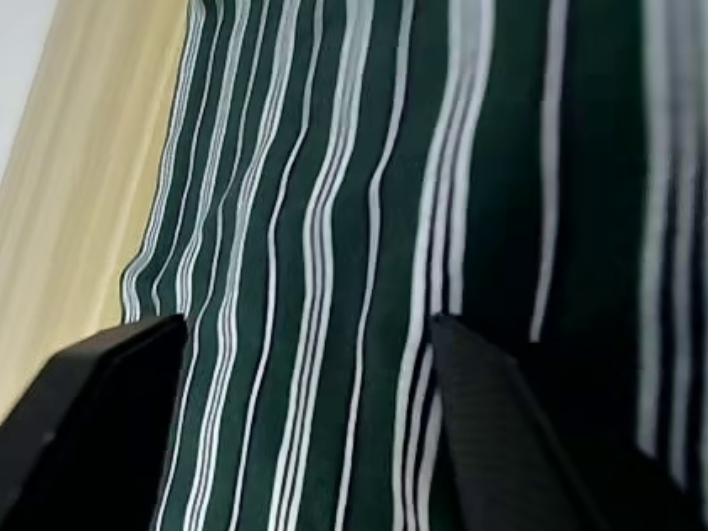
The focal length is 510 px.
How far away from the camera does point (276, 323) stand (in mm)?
161

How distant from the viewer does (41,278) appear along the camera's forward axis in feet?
1.29

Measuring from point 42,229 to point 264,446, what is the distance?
1.216 feet

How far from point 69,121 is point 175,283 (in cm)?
29.4

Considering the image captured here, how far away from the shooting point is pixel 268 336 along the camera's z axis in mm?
162

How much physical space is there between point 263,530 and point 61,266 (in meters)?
0.30

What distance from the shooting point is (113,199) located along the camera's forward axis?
311 millimetres

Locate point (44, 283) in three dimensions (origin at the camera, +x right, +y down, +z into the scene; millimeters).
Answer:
(-247, 14, 384)

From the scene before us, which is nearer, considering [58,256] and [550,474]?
[550,474]

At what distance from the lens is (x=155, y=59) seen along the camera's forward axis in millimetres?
306

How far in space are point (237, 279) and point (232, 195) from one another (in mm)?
39

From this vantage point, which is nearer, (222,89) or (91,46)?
(222,89)

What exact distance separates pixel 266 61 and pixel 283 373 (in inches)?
5.07

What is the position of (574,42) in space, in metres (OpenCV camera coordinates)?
(0.044, -0.045, 0.108)

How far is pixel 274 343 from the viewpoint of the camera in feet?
0.52

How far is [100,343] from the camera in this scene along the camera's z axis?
0.235 feet

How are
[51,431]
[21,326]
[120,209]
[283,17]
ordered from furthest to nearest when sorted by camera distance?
[21,326] → [120,209] → [283,17] → [51,431]

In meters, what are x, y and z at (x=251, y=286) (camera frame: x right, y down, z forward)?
(-0.036, 0.007, 0.176)

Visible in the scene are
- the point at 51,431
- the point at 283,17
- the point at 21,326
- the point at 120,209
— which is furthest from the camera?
the point at 21,326

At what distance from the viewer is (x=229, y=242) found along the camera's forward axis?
19.6 cm

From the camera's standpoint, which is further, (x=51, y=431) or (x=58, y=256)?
(x=58, y=256)

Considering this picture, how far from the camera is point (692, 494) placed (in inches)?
3.15

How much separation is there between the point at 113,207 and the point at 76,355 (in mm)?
271
